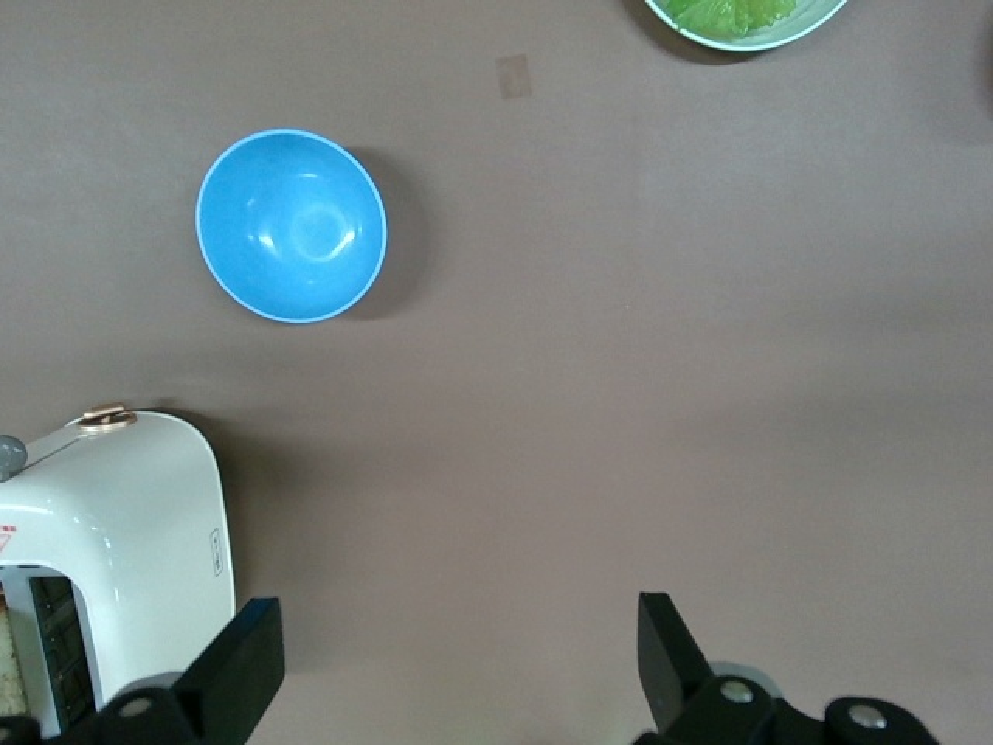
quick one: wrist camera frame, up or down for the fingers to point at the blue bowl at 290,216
up
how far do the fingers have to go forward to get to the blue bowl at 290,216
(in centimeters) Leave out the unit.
31.4
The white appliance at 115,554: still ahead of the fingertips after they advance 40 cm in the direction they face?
Nope
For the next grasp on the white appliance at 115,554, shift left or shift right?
left
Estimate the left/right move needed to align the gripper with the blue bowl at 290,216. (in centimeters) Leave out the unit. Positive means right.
-15.3
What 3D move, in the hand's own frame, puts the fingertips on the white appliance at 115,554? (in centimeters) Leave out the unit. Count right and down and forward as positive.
[-23.7, 6.9, 21.2]
